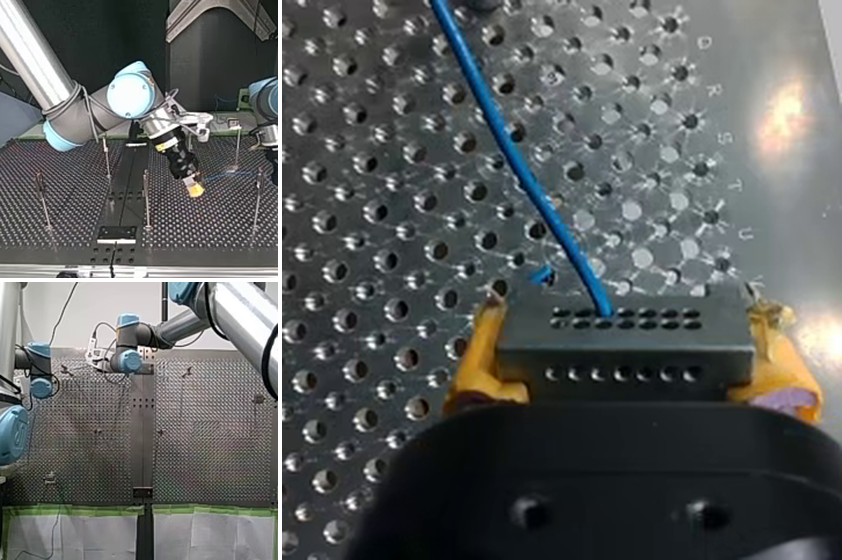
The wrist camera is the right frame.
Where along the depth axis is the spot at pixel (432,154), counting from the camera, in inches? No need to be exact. approx. 12 inches
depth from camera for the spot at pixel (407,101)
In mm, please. approx. 308 millimeters
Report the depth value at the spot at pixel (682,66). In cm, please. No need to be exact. approx. 30 centimeters
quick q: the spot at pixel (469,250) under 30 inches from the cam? yes
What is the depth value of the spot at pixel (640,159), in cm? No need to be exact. approx. 29 centimeters
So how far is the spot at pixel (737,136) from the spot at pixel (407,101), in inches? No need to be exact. approx. 6 inches
